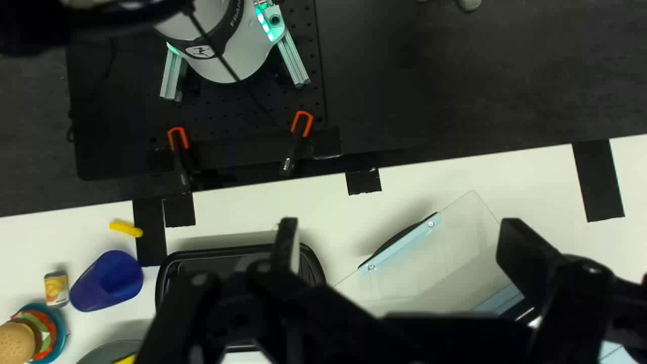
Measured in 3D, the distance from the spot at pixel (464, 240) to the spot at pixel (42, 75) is 1.73 m.
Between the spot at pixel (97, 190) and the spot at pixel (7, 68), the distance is 0.64 m.
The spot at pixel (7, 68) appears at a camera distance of 1.51 m.
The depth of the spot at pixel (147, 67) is 0.64 m.
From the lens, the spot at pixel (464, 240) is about 0.54 m away.
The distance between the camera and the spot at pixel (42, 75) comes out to 1.50 m.
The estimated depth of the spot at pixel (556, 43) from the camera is 1.28 m.
